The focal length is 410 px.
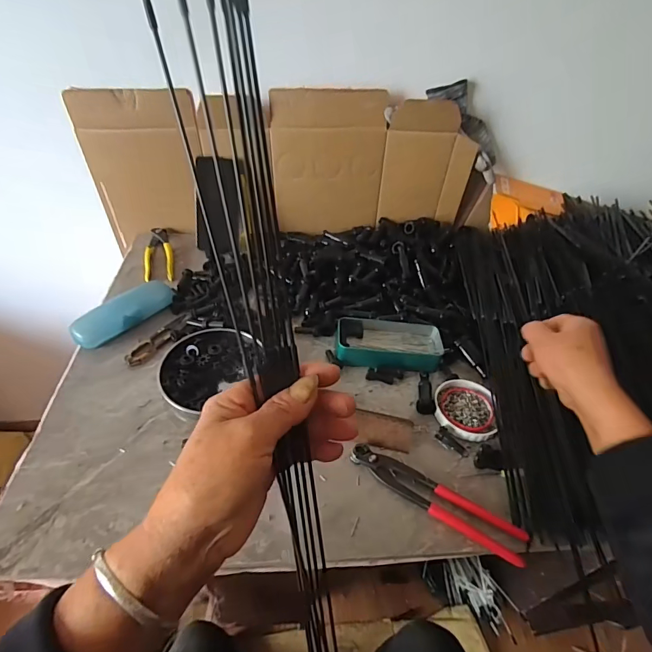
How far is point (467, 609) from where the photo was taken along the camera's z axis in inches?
41.07

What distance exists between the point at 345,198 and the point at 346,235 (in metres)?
0.072

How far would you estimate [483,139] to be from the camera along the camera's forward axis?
0.753m

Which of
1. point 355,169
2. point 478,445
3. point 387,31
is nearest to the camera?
point 478,445

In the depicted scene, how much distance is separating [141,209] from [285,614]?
3.349 feet

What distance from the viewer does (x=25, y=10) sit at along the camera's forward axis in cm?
137.2

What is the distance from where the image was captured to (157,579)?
0.204 meters

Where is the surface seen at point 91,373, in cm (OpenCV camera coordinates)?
(-31.0, 6.3, 54.1)

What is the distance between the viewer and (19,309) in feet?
5.341

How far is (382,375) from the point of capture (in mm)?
580

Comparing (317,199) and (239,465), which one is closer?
(239,465)

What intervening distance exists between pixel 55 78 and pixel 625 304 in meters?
1.885

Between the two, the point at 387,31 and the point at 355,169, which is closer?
the point at 355,169

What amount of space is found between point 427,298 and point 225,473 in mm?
529

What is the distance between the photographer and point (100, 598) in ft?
0.654

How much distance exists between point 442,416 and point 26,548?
0.464 metres

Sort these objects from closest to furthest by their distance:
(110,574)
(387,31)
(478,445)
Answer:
(110,574), (478,445), (387,31)

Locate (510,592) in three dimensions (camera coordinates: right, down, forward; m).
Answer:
(0.445, 0.643, 0.986)

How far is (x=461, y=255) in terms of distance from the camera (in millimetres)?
779

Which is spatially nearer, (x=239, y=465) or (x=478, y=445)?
(x=239, y=465)

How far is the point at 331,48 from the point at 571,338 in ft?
3.194

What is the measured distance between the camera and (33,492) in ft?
1.377

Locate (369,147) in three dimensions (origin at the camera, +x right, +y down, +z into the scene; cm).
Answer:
(7.8, -32.3, 73.9)
